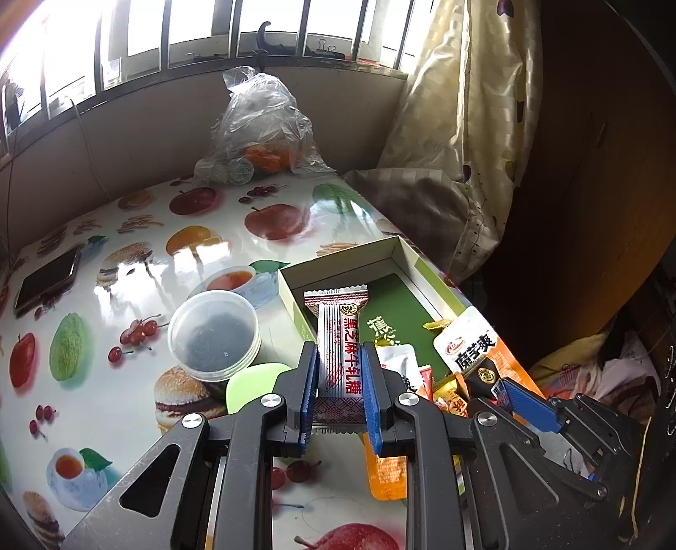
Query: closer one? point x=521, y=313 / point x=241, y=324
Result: point x=241, y=324
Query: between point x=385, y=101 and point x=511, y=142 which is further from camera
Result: point x=385, y=101
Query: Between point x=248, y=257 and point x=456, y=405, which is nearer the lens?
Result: point x=456, y=405
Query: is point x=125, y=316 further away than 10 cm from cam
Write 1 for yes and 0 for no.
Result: 1
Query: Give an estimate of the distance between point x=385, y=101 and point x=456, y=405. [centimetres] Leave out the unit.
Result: 68.7
